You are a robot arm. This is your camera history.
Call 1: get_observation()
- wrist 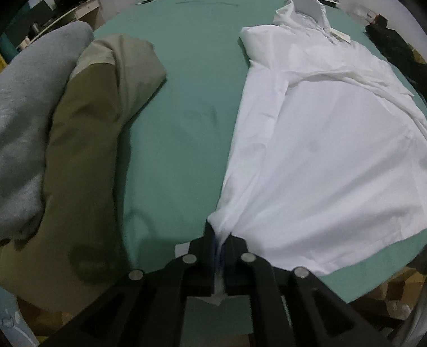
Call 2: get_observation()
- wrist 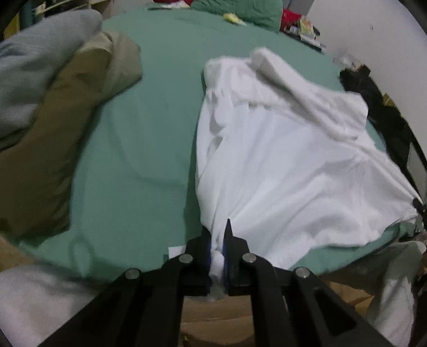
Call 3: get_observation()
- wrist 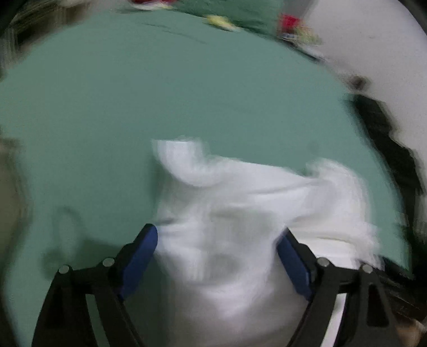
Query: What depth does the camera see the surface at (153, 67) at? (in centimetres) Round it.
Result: 21 centimeters
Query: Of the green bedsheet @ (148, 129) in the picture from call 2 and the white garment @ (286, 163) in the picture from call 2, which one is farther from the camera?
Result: the green bedsheet
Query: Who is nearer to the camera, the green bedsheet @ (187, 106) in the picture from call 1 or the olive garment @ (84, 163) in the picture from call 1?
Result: the olive garment
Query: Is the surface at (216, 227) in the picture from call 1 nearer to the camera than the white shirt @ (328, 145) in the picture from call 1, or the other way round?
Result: the surface at (216, 227) in the picture from call 1
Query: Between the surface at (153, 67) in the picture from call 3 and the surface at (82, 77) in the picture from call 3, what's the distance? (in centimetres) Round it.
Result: 11 centimeters
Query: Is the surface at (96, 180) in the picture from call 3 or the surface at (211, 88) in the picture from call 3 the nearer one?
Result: the surface at (96, 180) in the picture from call 3
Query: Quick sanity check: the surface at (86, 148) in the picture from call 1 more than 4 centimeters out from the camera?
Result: yes
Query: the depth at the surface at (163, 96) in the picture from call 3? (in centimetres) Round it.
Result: 18 centimeters
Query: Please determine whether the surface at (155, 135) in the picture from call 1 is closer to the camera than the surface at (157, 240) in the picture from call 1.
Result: no
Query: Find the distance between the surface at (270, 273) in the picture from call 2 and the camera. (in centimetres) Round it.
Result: 6 centimeters
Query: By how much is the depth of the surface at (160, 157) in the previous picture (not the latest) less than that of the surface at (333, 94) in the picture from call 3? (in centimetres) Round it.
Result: 33 centimeters
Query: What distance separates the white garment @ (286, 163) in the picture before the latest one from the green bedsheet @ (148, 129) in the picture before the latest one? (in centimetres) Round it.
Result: 15 centimeters
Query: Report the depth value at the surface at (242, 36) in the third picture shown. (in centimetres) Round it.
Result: 46 centimeters
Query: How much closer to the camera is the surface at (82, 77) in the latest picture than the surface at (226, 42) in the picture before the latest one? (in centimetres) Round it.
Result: 25 centimeters
